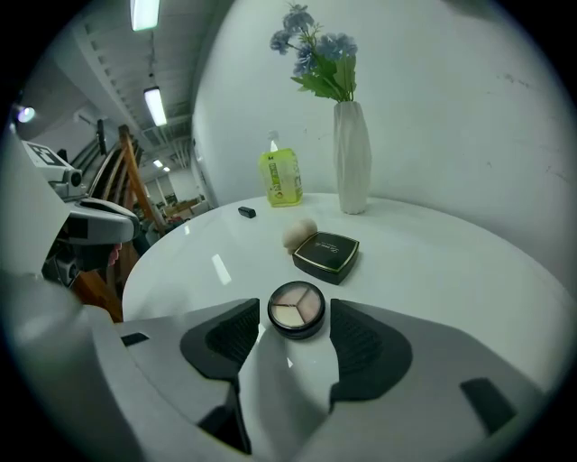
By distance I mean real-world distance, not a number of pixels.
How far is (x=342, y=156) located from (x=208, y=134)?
6.360 feet

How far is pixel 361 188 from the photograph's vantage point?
0.771 ft

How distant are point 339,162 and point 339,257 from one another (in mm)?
181

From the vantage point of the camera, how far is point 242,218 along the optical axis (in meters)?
0.370

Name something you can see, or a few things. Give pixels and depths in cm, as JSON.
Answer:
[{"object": "round eyeshadow palette", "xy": [295, 309], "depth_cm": 10.9}, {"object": "black lipstick", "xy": [247, 212], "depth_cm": 36.0}, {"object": "beige sponge", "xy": [298, 232], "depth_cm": 19.1}, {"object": "black square compact", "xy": [325, 254], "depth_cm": 15.5}]

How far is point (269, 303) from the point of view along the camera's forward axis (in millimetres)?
118

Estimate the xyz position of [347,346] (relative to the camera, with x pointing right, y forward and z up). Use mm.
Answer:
(32, 63, -65)

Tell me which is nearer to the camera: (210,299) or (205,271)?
(210,299)

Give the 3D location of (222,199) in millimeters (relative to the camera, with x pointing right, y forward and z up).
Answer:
(-1103, 1995, 539)

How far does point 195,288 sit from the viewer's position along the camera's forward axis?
0.545 ft

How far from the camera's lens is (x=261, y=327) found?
11.2cm

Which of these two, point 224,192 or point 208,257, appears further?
point 224,192

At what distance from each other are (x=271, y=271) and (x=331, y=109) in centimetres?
46.3

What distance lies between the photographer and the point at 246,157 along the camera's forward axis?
0.838 meters

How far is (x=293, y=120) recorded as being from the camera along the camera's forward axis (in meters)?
0.430

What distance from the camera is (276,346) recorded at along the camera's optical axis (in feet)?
0.311

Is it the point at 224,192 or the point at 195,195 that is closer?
the point at 224,192

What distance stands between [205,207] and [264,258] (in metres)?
4.541
